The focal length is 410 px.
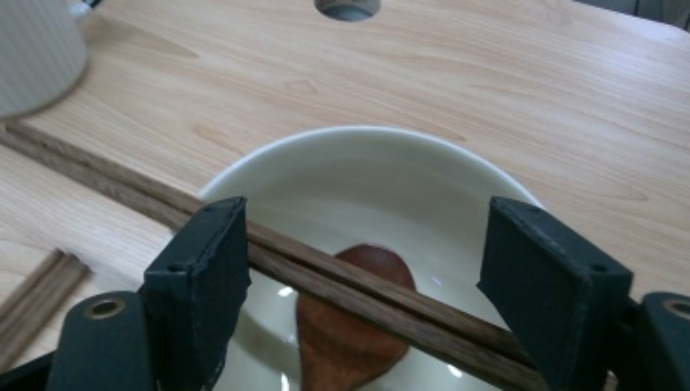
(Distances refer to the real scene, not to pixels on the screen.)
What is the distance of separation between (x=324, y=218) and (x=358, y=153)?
0.031 m

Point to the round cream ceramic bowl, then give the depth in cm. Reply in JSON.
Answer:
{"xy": [358, 142], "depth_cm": 14.3}

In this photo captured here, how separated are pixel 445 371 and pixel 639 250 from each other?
11.8 cm

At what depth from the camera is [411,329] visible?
0.341 ft

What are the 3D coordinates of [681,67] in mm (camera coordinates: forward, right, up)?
(284, 228, 87)

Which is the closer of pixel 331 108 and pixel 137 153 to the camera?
pixel 137 153

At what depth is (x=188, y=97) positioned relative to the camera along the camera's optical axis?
24.3 centimetres

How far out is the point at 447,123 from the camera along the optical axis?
242 mm

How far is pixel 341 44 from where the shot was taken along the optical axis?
27.9cm

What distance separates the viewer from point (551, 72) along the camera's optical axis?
27.4cm

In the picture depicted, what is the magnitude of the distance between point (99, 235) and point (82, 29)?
0.559ft

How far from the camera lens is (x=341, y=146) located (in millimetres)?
143

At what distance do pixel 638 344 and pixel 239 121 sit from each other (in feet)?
0.690

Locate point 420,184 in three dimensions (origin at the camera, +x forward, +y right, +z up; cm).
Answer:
(15.0, 2.7, 0.4)

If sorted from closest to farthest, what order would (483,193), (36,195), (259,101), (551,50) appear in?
(483,193) < (36,195) < (259,101) < (551,50)

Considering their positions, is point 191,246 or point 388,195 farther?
point 388,195

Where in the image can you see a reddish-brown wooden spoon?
(348,320)

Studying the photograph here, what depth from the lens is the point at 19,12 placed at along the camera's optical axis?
0.194 metres

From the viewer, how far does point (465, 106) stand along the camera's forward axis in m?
0.251
